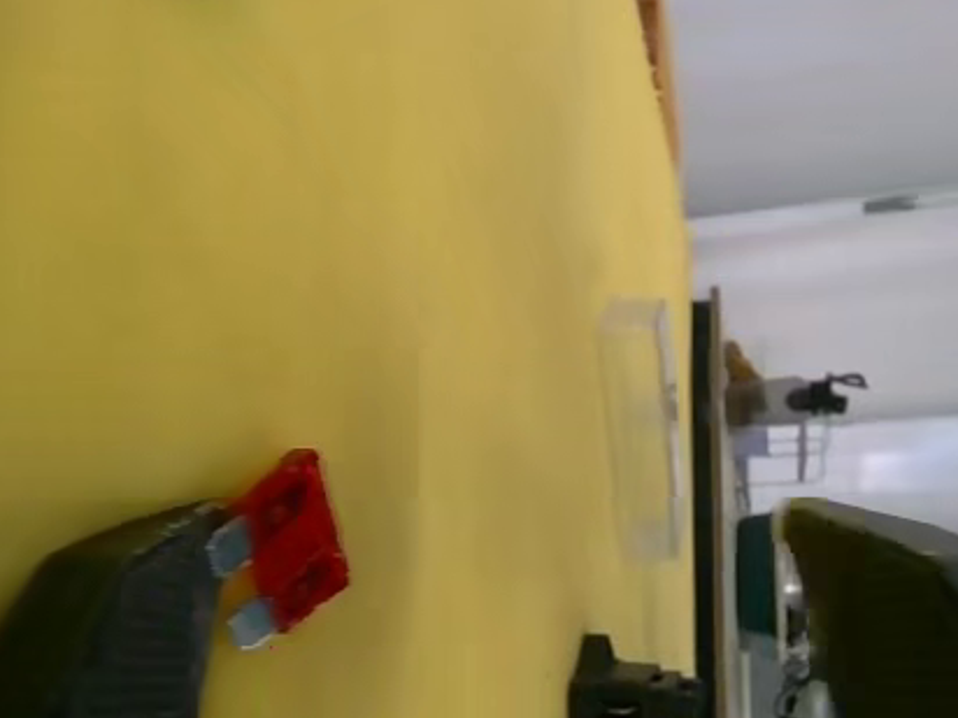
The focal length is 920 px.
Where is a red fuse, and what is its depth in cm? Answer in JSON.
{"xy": [282, 535], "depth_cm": 10.4}
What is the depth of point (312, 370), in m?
0.122
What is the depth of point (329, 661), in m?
0.121
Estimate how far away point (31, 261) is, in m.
0.078
